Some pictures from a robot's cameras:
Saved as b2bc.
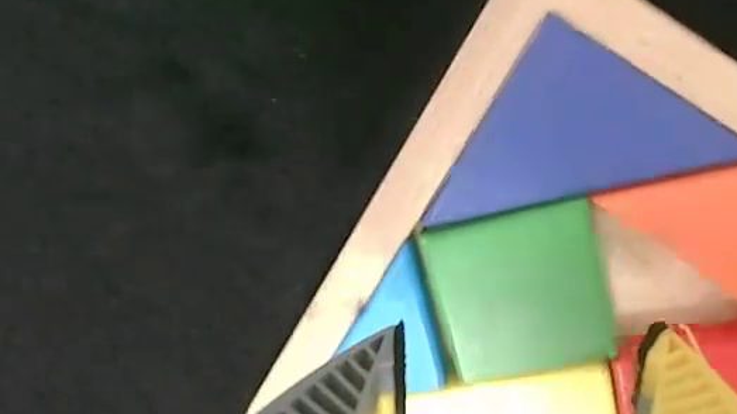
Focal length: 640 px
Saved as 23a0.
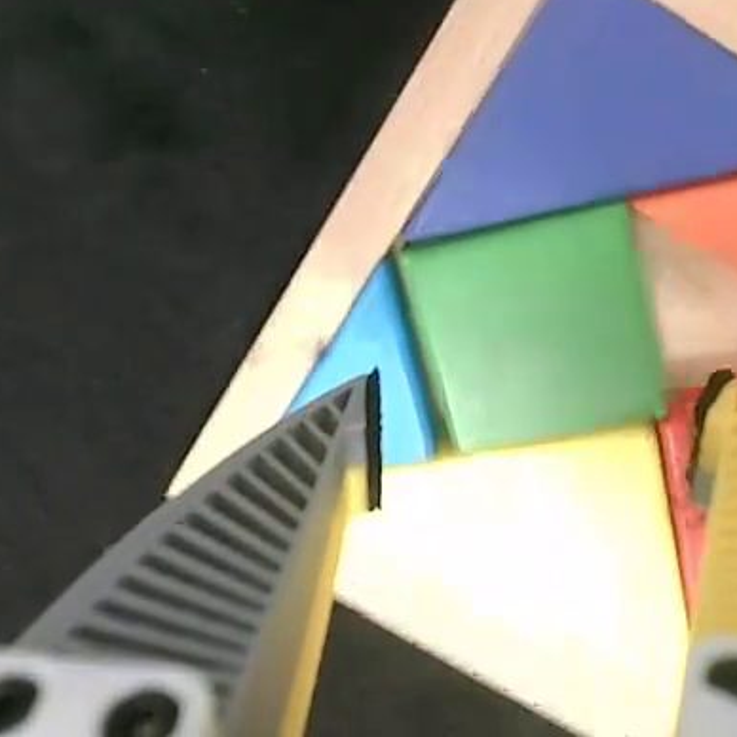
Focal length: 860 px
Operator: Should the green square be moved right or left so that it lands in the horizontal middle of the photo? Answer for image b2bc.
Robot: left
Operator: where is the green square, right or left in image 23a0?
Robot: right
